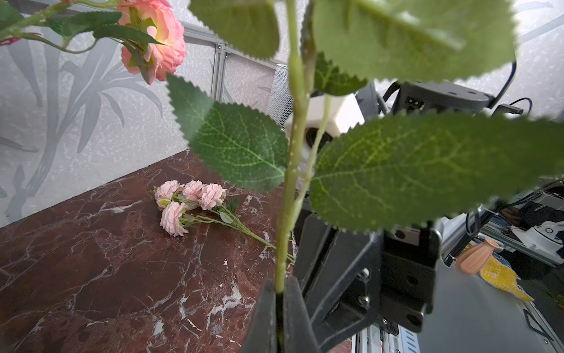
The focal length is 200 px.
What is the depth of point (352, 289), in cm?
12.2
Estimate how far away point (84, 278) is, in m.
0.358
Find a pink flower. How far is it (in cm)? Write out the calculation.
Location: (212, 195)
Edge pixels: (212, 207), (213, 183)
Span in the image = sqrt((213 - 212)**2 + (207 - 183)**2) = 24 px
Actual span ~ 6.1 cm
Depth = focal length * actual span / span in the image = 200 * 6.1 / 24 = 50.8 cm
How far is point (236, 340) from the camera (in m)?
0.353
